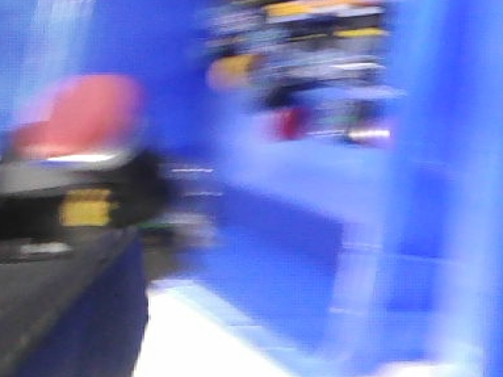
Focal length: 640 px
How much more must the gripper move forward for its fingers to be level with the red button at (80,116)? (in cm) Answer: 11.0 centimetres
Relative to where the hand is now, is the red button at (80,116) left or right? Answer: Left
